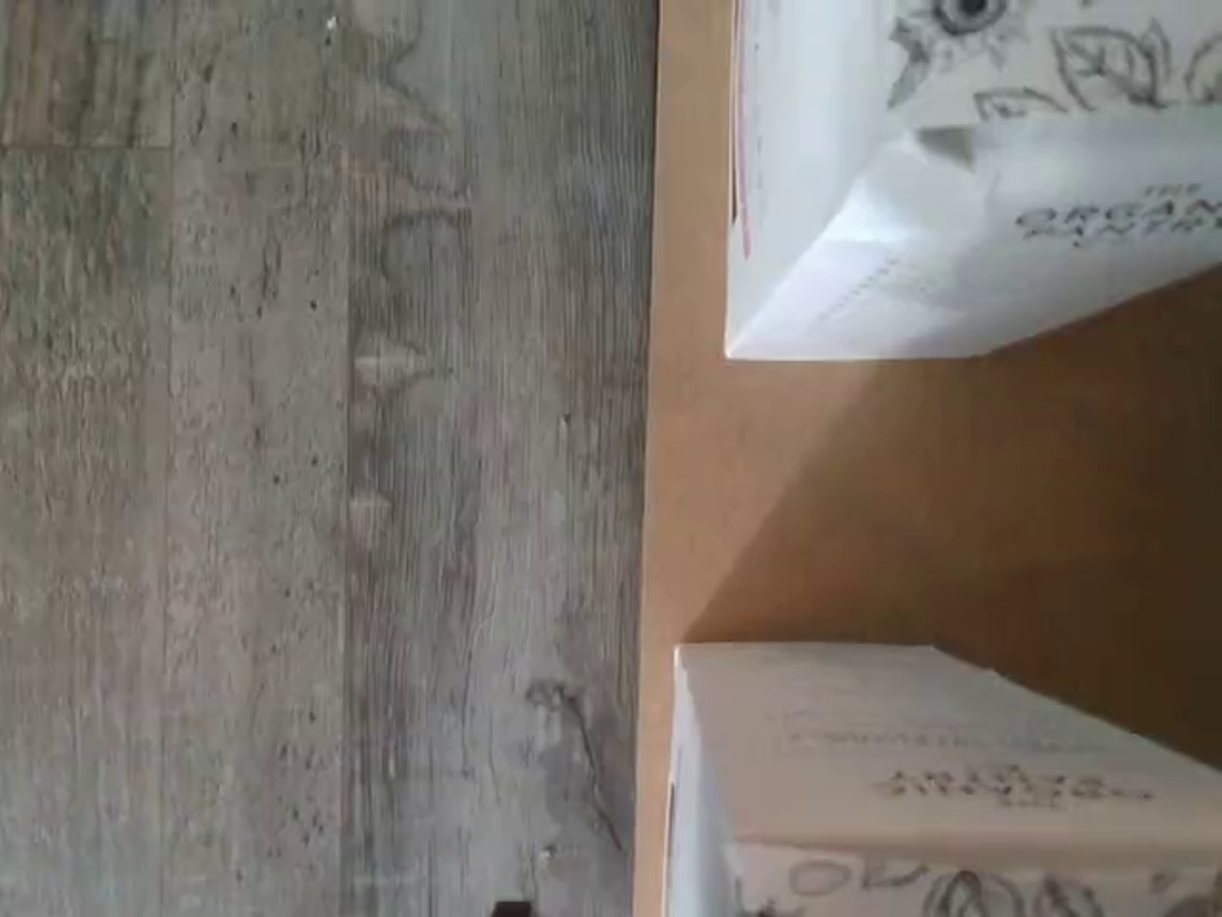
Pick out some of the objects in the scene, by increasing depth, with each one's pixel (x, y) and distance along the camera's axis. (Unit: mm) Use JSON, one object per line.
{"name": "white printed box", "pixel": [911, 178], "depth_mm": 122}
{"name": "white printed box", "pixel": [808, 780], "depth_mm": 137}
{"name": "brown cardboard box", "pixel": [1047, 512], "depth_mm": 290}

